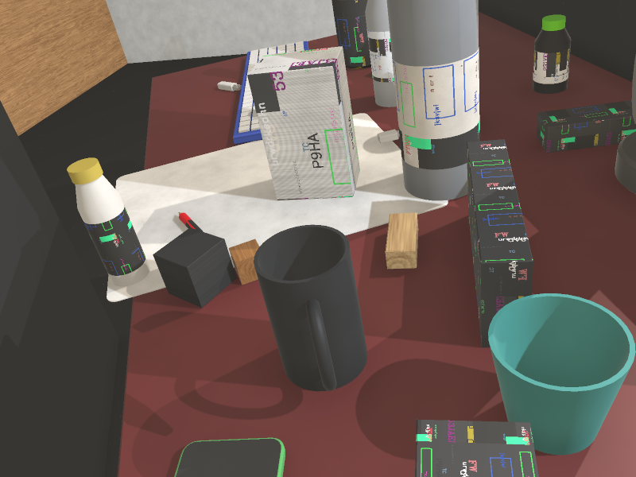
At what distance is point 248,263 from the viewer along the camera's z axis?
1.898 ft

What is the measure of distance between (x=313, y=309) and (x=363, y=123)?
1.709 ft

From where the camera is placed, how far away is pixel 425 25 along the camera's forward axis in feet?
1.794

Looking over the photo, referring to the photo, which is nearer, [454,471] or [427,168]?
[454,471]

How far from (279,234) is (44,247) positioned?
0.964 m

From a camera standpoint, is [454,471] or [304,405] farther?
[304,405]

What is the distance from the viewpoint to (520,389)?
34.9 cm

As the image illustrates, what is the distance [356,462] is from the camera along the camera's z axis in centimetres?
40.2

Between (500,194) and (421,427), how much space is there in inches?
9.33

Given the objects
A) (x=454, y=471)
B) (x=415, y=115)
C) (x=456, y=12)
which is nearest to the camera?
(x=454, y=471)

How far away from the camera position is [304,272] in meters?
0.476

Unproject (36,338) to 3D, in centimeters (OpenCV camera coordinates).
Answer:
(-52.7, 18.7, 108.8)

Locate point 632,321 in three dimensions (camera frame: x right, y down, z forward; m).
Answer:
(0.251, 0.066, 0.464)

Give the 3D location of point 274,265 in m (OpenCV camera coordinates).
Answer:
(-0.034, 0.021, 0.457)

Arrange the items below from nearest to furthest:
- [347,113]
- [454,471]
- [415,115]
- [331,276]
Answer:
1. [454,471]
2. [331,276]
3. [415,115]
4. [347,113]

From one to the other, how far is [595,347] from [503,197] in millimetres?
147

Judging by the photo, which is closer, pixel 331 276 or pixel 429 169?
pixel 331 276

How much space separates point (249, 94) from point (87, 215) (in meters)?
0.497

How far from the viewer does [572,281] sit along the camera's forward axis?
1.684 feet

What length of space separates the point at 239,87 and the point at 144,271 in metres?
0.546

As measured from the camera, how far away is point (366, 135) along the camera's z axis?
825 mm

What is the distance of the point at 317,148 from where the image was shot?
0.662 m

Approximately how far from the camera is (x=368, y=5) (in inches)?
32.73
